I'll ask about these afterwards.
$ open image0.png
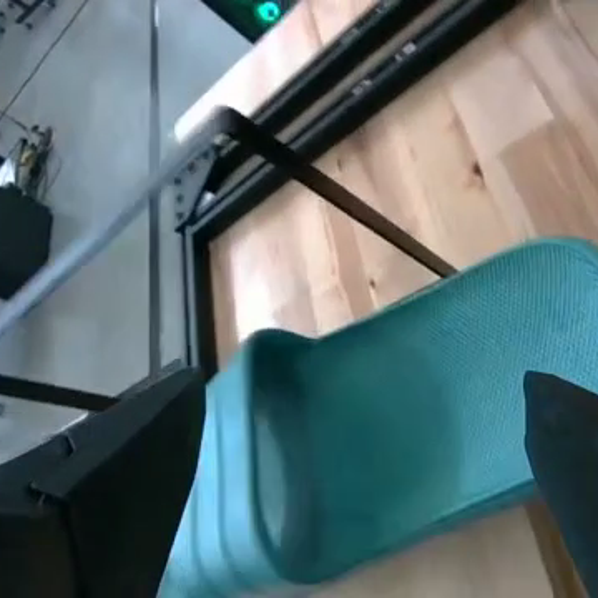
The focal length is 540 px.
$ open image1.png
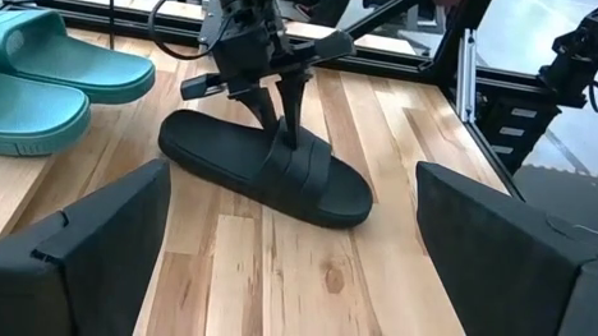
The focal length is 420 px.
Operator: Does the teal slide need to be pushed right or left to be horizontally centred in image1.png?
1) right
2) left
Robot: 1)
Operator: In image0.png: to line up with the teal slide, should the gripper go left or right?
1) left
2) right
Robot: 2)
